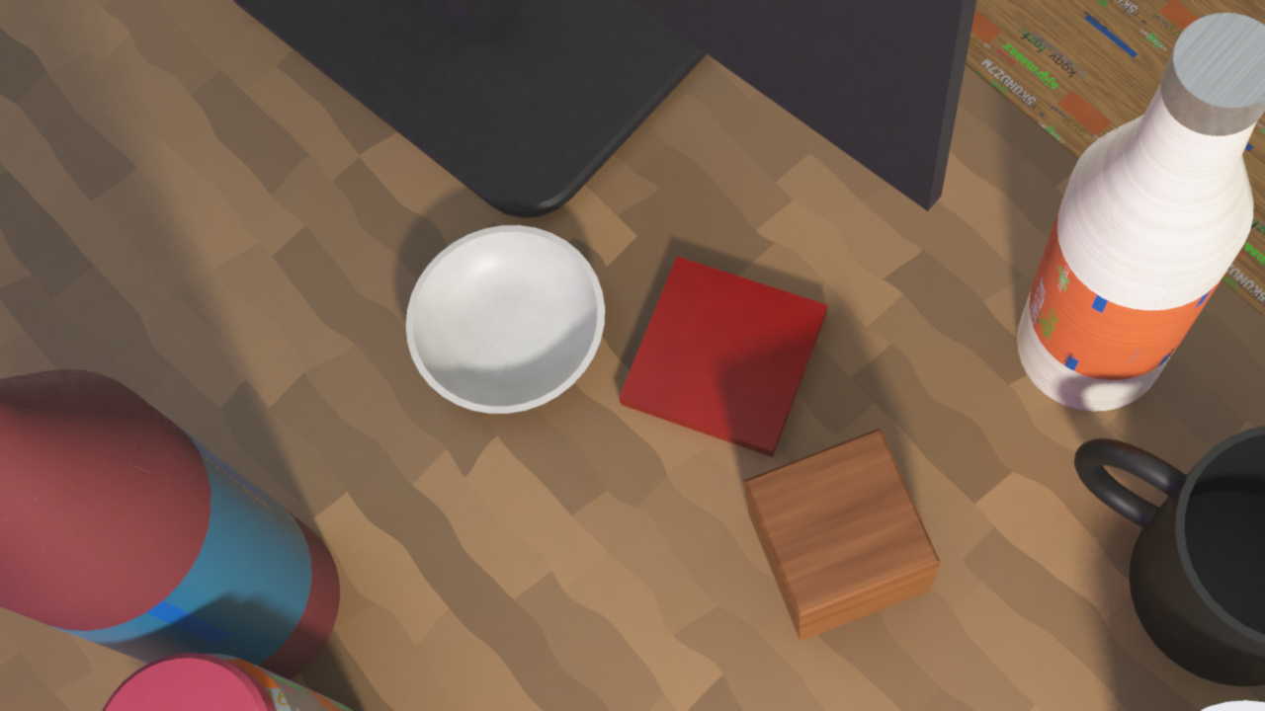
Which is the more distant of the bowl near column 505, row 319 and the block near column 841, row 533? Reply in plain English.

It would be the bowl.

Which one's nearer, point column 845, row 398 or point column 251, row 587? Reply in plain English.

That's point column 251, row 587.

At what distance from the camera does the mug near column 1212, row 549 appear? No need to be exact. Reply in plain English.

24 in from the camera.

